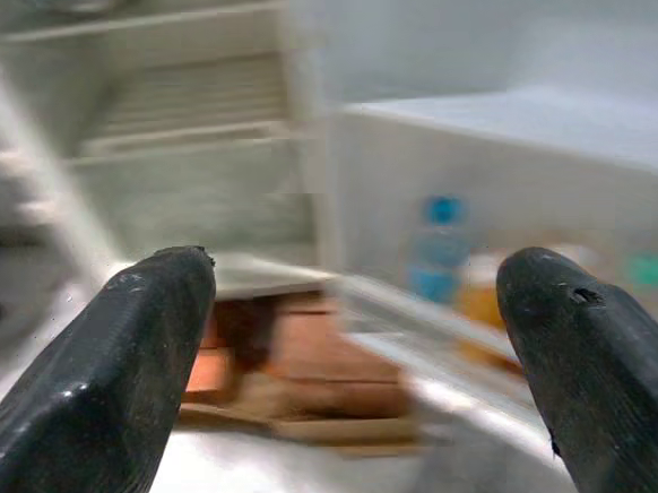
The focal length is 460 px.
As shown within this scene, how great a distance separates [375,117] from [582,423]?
376 millimetres

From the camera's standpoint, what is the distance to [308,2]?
36.1 cm

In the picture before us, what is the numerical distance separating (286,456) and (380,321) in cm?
41.3

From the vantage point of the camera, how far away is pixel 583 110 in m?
0.370

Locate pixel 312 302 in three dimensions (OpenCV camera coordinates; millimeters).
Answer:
(-29, 103, 846)

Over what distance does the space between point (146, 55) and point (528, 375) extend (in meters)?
0.931

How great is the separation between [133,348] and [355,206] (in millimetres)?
439

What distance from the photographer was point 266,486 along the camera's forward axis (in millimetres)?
810

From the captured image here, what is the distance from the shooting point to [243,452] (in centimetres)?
85.2

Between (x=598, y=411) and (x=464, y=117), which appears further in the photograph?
(x=464, y=117)

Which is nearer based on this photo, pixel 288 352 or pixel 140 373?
pixel 140 373

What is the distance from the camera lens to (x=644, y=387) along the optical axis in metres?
0.059

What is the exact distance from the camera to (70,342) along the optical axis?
0.063 m

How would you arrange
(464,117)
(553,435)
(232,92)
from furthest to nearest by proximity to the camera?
(232,92), (464,117), (553,435)

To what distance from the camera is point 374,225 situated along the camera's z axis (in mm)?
514

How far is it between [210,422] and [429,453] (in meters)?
0.419

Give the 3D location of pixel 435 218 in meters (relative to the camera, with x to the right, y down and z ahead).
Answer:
(0.115, -0.030, 0.491)

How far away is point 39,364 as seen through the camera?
6.1cm

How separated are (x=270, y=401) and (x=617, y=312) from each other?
89.8 centimetres

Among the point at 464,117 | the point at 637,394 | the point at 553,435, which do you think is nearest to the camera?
the point at 637,394

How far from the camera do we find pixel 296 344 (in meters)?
0.803

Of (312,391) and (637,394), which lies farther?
(312,391)

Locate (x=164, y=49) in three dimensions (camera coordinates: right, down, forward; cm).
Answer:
(-30.4, -36.5, 84.5)
